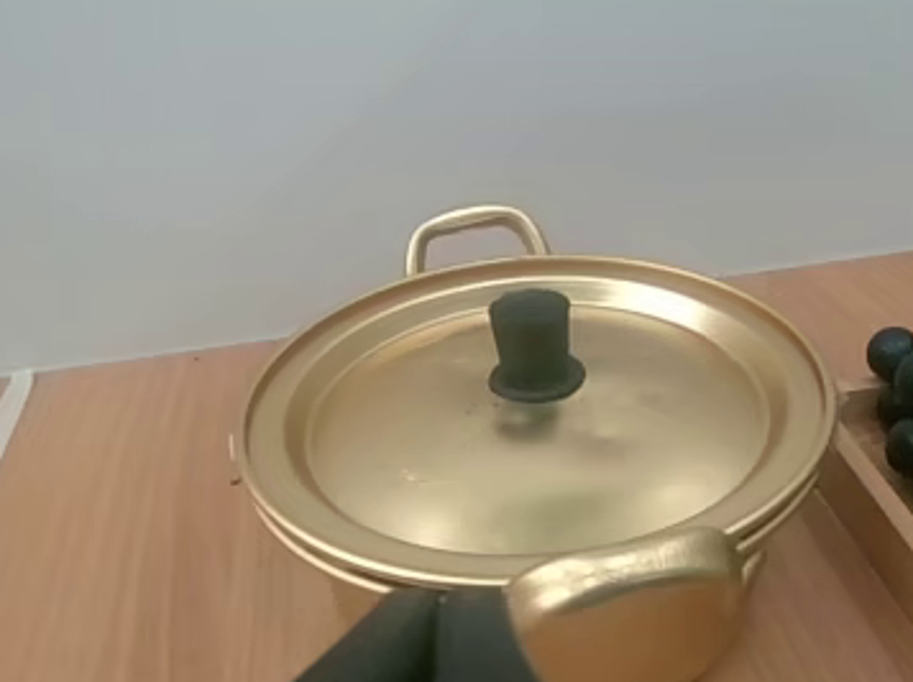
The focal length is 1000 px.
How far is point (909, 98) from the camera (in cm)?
49.1
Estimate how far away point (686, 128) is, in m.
0.475
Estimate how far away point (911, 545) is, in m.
0.299
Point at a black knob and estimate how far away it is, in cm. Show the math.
Location: (538, 371)
Endpoints: (537, 289), (537, 402)
Size in the image = 402 − 289 = 113 px
Actual size ≈ 3.2 cm
Distance from the camera = focal length × actual size / size in the image = 1000 × 3.2 / 113 = 28.3 cm
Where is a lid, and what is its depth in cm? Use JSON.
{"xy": [482, 422], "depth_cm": 27.7}
